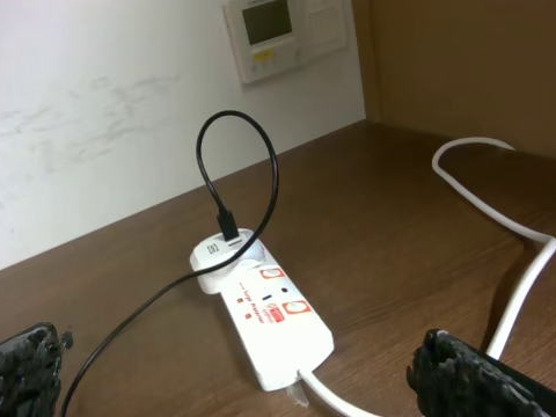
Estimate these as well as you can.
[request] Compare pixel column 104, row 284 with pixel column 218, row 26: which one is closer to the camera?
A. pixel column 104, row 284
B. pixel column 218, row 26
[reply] A
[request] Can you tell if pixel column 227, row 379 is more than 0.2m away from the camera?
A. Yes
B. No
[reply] A
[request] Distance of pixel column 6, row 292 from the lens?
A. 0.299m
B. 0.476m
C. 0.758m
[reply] B
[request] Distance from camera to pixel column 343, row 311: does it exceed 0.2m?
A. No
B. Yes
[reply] B
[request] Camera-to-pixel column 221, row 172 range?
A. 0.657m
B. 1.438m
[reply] A
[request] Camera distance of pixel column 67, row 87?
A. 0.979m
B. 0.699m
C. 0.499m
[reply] C
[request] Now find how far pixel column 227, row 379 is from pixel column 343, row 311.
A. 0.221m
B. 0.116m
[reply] B
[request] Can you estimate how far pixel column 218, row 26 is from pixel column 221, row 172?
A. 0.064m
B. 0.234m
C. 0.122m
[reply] B
